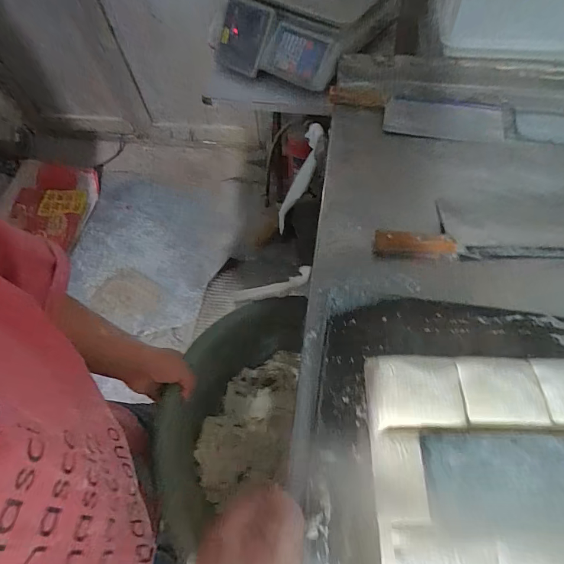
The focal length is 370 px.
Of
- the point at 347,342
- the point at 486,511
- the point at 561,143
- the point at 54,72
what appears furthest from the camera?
the point at 54,72

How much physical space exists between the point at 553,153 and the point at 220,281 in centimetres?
107.5

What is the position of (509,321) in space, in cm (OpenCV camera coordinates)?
(30.2, 5.3, 48.4)

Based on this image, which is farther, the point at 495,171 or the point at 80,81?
the point at 80,81

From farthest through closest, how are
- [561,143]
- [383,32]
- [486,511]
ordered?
1. [383,32]
2. [561,143]
3. [486,511]

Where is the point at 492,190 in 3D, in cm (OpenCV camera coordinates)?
(34.4, -14.9, 59.6)

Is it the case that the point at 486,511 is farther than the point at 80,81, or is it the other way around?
the point at 80,81

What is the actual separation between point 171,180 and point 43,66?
2.107 ft

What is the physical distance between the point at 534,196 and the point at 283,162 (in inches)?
41.38

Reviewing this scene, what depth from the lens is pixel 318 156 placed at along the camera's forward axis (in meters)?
0.736

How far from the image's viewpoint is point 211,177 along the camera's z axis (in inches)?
67.55

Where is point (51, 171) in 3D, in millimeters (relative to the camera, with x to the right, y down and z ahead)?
(-1061, -508, 1683)

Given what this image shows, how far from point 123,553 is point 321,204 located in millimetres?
597

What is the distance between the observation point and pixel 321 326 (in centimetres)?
50.1

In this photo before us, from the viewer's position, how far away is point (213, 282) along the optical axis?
4.662 ft

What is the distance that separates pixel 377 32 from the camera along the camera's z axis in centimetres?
77.4

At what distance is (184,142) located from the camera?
5.349ft

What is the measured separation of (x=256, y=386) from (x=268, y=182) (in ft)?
3.632

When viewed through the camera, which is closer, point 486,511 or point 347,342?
point 486,511

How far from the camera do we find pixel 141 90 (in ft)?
4.822

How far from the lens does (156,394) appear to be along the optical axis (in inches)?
20.60

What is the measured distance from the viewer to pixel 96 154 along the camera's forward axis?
1.762m

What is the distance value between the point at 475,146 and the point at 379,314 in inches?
15.16
